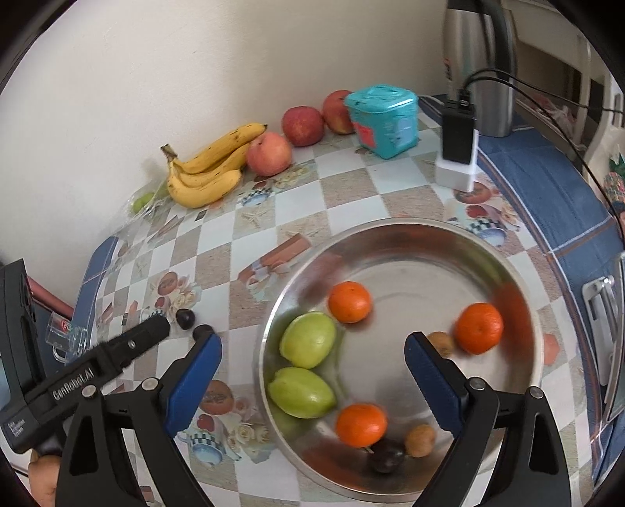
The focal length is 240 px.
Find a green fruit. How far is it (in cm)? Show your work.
Position in the image: (307, 342)
Edge pixels: (290, 361), (327, 316)
Span in pixels = sqrt((327 - 290)^2 + (361 - 316)^2) = 58 px
Physical span: about 4.7 cm
Distance = focal length * physical span / span in pixels = 240 * 4.7 / 58 = 19.4 cm
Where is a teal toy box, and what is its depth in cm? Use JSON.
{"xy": [383, 111], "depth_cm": 22.9}
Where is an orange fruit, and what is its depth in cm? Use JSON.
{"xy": [478, 331], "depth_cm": 13.7}
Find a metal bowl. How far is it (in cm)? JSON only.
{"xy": [422, 272], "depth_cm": 20.5}
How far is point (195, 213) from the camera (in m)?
0.392
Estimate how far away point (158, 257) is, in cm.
37.0
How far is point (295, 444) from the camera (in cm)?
14.7
